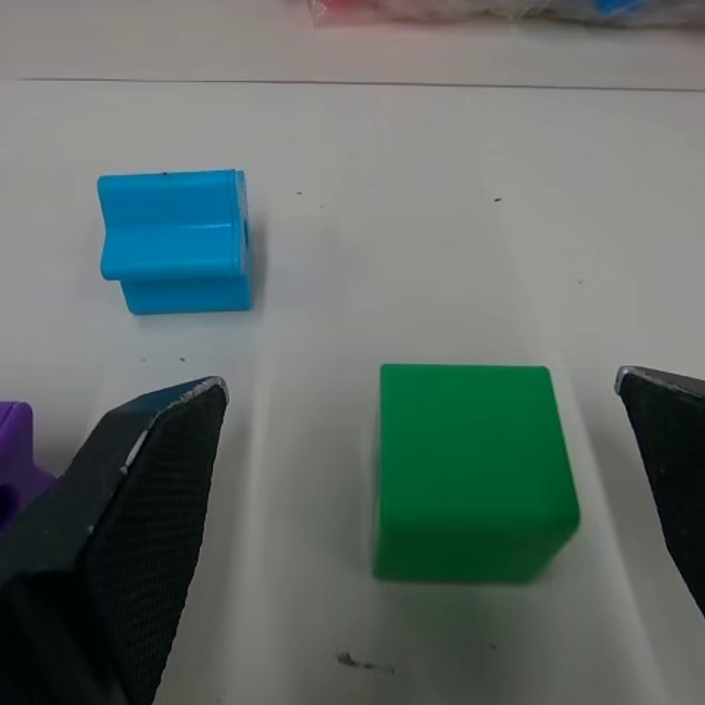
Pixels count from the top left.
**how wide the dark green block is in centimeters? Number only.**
2.9

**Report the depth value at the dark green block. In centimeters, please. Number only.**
8.5

